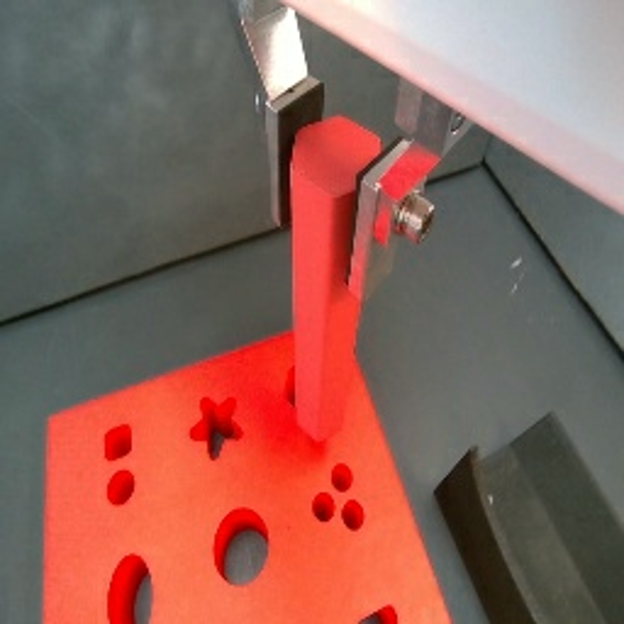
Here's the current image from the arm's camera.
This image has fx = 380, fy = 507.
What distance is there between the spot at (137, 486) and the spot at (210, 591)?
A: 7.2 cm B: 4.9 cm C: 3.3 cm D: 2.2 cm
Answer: A
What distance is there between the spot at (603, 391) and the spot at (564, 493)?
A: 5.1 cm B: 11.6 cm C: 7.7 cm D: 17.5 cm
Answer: B
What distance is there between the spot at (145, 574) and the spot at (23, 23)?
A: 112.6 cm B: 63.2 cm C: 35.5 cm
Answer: C
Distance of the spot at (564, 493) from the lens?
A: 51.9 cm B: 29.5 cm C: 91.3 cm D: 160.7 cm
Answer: B
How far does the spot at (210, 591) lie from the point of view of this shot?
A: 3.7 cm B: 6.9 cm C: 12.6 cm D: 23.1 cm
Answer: D
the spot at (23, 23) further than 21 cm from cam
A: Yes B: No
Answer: A
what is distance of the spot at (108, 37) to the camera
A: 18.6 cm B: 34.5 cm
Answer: B
